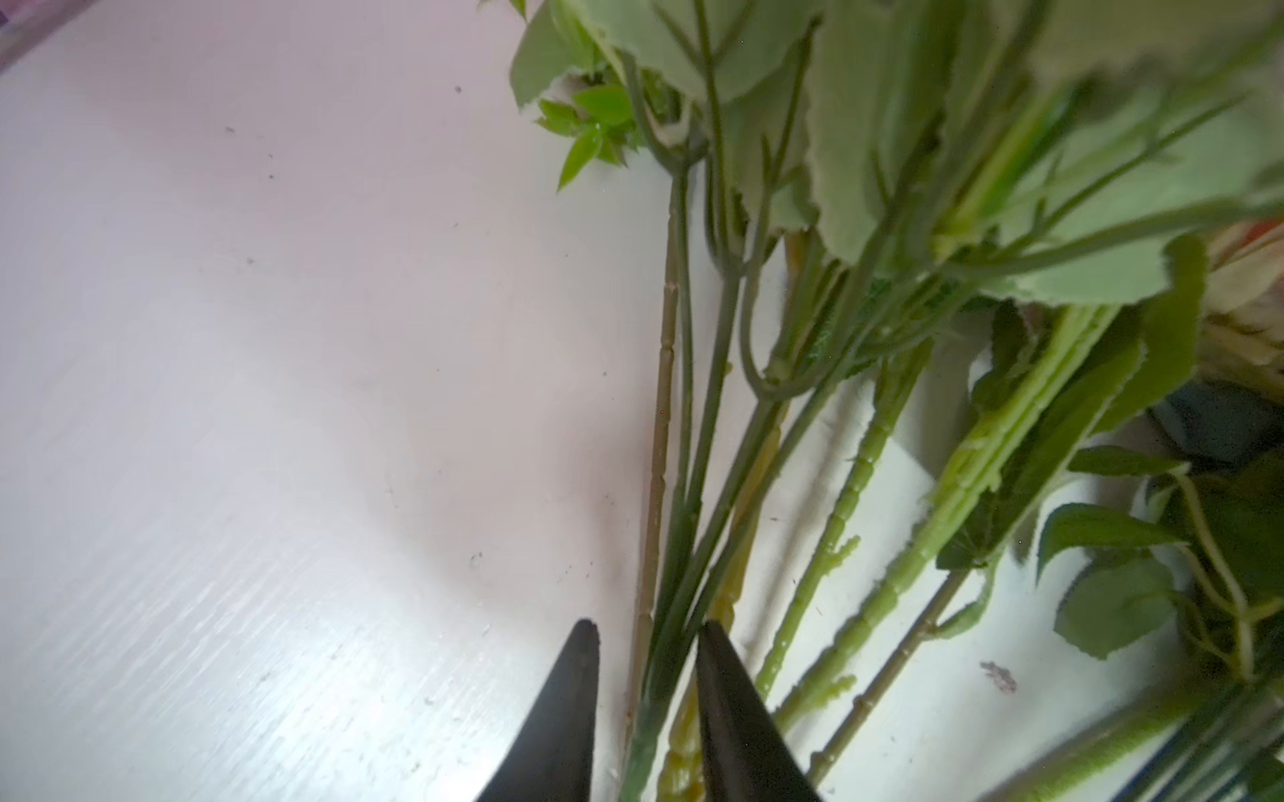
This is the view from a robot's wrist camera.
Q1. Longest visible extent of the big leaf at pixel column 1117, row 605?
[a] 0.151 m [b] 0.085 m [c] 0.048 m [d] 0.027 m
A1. [c]

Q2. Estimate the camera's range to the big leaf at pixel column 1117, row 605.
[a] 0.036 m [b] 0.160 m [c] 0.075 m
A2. [b]

